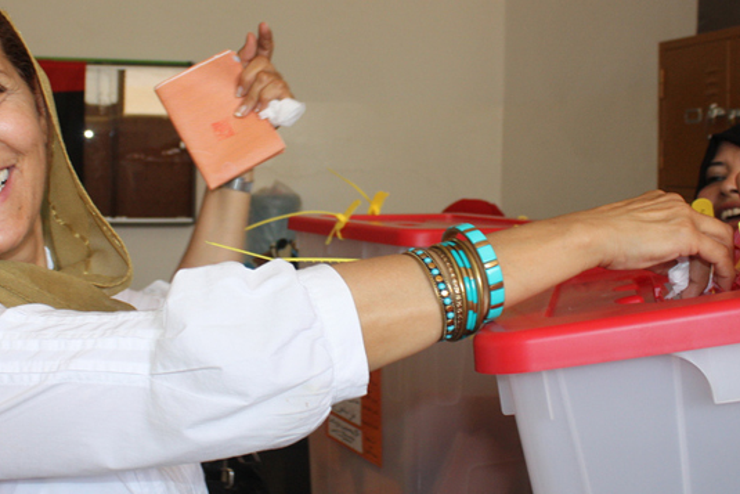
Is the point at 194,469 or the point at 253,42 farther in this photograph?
the point at 253,42

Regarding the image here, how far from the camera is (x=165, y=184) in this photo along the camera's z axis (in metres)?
4.12

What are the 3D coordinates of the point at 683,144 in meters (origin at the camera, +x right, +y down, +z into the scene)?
(1.02, -0.34, 2.66)

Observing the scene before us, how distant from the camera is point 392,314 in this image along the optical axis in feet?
1.85

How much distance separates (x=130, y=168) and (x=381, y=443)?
3285 millimetres

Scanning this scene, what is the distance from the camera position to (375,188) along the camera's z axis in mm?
4486

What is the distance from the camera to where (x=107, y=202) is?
401 cm

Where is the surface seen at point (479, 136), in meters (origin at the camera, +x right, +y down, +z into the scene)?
(0.64, -0.66, 4.62)

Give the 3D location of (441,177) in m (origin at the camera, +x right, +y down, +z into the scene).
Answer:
(0.42, -0.41, 4.60)

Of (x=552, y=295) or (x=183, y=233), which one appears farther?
(x=183, y=233)

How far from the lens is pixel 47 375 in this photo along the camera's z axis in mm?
512

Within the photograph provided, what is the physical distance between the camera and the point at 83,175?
392 cm

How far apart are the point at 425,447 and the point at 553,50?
135 inches

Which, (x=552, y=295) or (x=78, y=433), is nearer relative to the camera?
(x=78, y=433)

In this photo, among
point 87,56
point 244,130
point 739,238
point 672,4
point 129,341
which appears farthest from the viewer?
point 87,56

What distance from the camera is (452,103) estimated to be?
4.56 metres

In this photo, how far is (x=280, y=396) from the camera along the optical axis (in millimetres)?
517

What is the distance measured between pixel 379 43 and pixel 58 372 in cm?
409

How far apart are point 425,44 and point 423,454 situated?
3.74 m

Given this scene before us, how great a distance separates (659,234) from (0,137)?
72cm

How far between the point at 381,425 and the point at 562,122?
3.22 m

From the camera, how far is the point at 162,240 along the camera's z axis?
416cm

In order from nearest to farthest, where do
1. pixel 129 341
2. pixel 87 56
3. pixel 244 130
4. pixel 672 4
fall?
pixel 129 341, pixel 244 130, pixel 672 4, pixel 87 56
